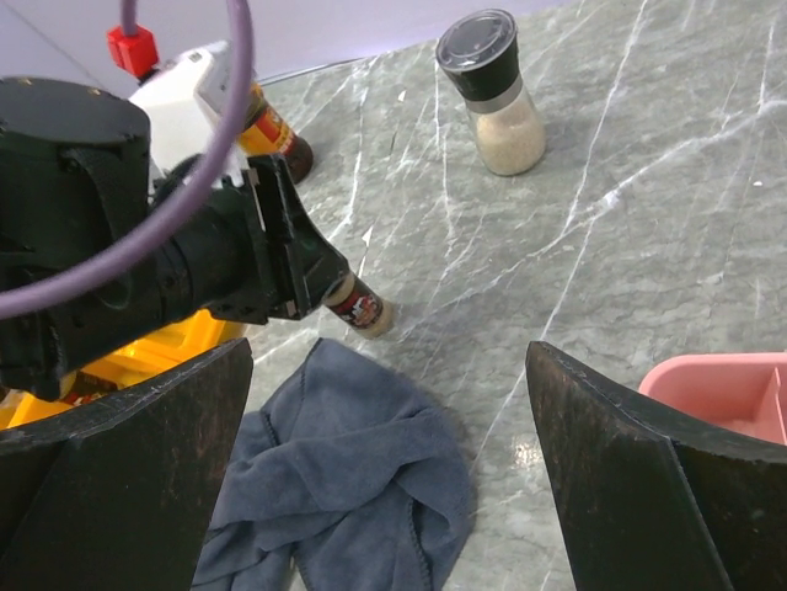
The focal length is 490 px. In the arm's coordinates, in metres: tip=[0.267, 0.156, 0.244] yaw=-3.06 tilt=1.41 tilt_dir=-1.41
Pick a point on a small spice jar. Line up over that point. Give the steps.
Small spice jar: at (364, 307)
Where the gripper would land: (550, 471)
Offset right in the image ≈ -0.125 m
Offset up in the image ≈ 0.133 m
Image right, in the arm's axes = (cos(yaw), sin(yaw)) = (cos(-3.06), sin(-3.06)) = (-0.997, -0.082)
Image up, in the arm's axes = (-sin(yaw), cos(yaw)) = (0.082, -0.997)
Move = offset right * image right + offset up * image up = -0.125 * (-0.997, -0.082) + 0.133 * (0.082, -0.997) = (0.136, -0.122) m
Target = tip + move = (0.267, 0.156) + (0.136, -0.122) = (0.403, 0.034) m
Length of the move = sqrt(0.136^2 + (-0.122)^2) = 0.183 m
Lined up before moving (within 0.02 m)? 0.183 >= 0.02, so no
